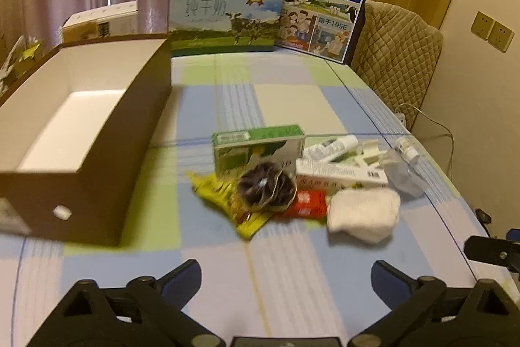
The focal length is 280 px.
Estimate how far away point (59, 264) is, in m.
0.211
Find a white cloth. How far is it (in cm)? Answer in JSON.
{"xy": [364, 213], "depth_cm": 27.6}
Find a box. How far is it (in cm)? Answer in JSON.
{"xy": [77, 122], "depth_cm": 35.0}
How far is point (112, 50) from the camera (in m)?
0.358
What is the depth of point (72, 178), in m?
0.162
